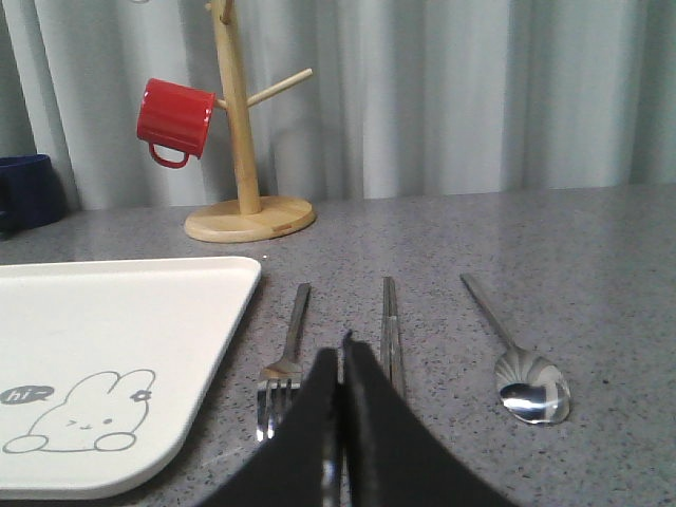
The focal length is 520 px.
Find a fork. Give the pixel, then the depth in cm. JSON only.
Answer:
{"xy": [282, 363], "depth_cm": 29.7}

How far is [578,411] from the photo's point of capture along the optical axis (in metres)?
0.27

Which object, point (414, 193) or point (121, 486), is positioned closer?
point (121, 486)

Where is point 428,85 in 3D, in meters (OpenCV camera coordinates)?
(0.115, -0.191, 0.639)

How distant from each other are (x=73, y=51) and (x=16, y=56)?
0.272ft

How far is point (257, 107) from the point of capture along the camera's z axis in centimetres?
65.4

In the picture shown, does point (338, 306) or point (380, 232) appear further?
point (380, 232)

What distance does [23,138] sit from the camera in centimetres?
72.2

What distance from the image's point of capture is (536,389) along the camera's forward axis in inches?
10.77

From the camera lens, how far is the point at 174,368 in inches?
12.72

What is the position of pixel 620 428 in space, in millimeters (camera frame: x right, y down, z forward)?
(138, 90, 253)

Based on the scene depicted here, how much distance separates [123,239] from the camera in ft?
1.89

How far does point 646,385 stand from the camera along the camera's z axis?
282mm

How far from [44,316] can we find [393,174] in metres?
0.42

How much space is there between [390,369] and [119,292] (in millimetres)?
249

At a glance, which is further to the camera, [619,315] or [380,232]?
[380,232]

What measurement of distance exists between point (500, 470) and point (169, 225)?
1.589ft

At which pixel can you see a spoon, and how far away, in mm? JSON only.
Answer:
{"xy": [523, 370], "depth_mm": 294}

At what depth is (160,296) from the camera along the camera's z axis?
423mm
